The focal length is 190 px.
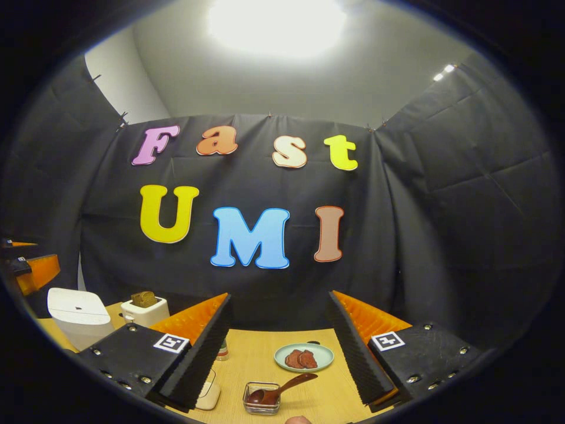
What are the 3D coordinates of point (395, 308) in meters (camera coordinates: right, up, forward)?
(0.522, -0.498, 0.639)

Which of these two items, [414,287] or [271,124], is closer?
[414,287]

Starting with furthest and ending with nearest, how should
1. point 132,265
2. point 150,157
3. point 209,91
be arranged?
point 209,91 → point 150,157 → point 132,265

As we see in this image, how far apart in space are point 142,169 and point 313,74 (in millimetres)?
2064

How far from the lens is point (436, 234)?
591mm

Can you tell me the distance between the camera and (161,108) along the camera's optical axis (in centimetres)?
202.4

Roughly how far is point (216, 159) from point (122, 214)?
0.64 meters

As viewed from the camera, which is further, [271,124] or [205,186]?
[271,124]

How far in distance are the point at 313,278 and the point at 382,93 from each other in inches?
94.85

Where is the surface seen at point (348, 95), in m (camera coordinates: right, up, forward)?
(0.812, 1.624, 1.803)

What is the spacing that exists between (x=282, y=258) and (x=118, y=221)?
921 mm

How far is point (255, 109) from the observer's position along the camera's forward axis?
2234 mm

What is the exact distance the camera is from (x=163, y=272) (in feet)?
2.40

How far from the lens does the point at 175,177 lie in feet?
2.83

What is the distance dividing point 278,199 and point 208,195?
1.134 ft

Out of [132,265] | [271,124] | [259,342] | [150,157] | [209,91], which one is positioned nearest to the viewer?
[259,342]

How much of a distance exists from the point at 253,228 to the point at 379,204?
2.173 feet

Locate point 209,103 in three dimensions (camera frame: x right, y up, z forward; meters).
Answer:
(-1.019, 1.754, 2.116)

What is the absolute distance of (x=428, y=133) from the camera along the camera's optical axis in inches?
26.74

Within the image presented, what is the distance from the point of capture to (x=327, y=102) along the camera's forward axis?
1.97 meters

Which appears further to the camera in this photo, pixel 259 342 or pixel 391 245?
pixel 391 245

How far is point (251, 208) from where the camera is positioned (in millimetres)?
875

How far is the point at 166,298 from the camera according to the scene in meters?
0.70
